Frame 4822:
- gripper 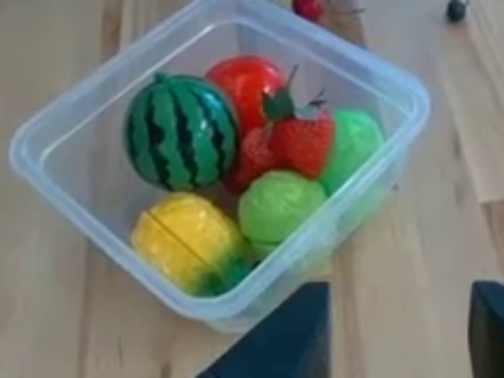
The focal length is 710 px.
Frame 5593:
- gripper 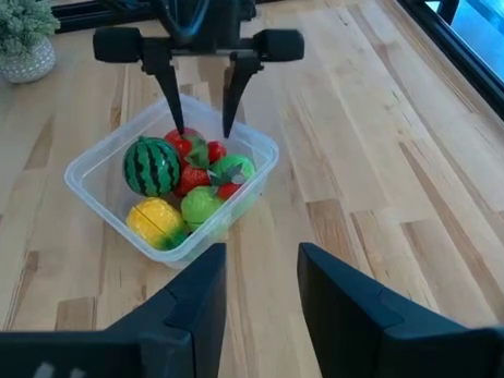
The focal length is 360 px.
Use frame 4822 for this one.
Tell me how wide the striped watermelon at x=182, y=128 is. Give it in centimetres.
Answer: 5.9 centimetres.
